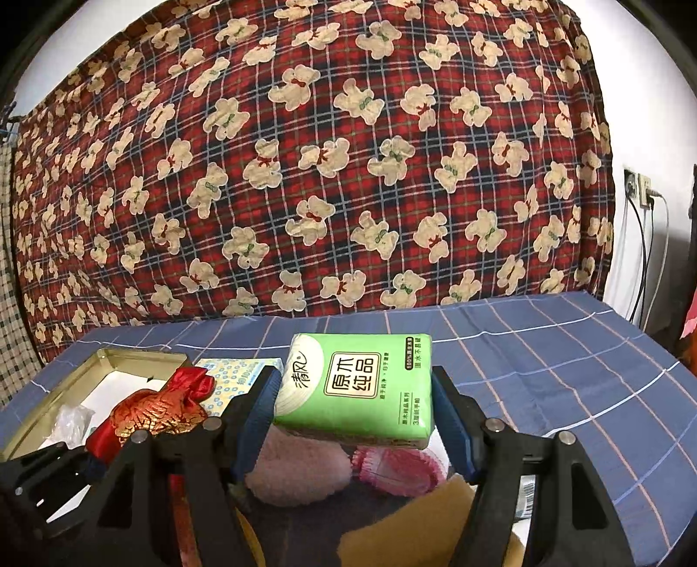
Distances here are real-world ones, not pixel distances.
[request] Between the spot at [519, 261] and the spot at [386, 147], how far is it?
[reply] 29.8 cm
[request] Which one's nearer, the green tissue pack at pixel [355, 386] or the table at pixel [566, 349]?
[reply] The green tissue pack
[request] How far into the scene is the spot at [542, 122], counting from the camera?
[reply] 29.7 cm
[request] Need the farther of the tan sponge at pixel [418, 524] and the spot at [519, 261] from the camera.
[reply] The spot at [519, 261]
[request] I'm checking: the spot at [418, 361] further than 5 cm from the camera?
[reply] Yes
